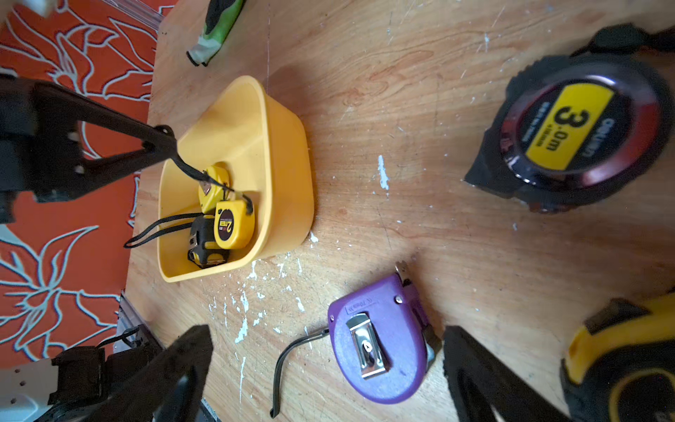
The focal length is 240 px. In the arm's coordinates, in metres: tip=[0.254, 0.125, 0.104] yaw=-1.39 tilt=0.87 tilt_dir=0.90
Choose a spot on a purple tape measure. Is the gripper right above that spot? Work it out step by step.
Purple tape measure: pixel (375, 343)
Spot straight below the gripper: (396, 308)
Error right in the picture ≈ -0.014 m
Error up in the picture ≈ -0.021 m
Picture right, in the arm's axes = (cos(yaw), sin(yaw)) = (cos(-1.39), sin(-1.39)) = (0.180, -0.984)
Picture up, in the arm's axes = (-sin(yaw), cos(yaw)) = (0.984, 0.180)
Move = error right × picture right + error up × picture up = -0.014 × (0.180, -0.984) + (-0.021) × (0.984, 0.180) = (-0.023, 0.010) m
Target = tip + move = (0.254, 0.125) + (-0.023, 0.010) = (0.231, 0.135) m
Distance to move = √((-0.023)² + 0.010²) = 0.025 m
Lined up (within 0.02 m)? 0.025 ≥ 0.02, so no
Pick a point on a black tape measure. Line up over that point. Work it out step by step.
Black tape measure: pixel (200, 237)
Spot straight below the gripper: (396, 308)
Error right in the picture ≈ -0.253 m
Error up in the picture ≈ 0.043 m
Picture right, in the arm's axes = (cos(yaw), sin(yaw)) = (cos(-1.39), sin(-1.39)) = (0.180, -0.984)
Picture up, in the arm's axes = (-sin(yaw), cos(yaw)) = (0.984, 0.180)
Move = error right × picture right + error up × picture up = -0.253 × (0.180, -0.984) + 0.043 × (0.984, 0.180) = (-0.003, 0.257) m
Target = tip + move = (0.254, 0.125) + (-0.003, 0.257) = (0.251, 0.382) m
Distance to move = √((-0.003)² + 0.257²) = 0.257 m
Lined up already (within 0.02 m)? 0.257 ≥ 0.02, so no
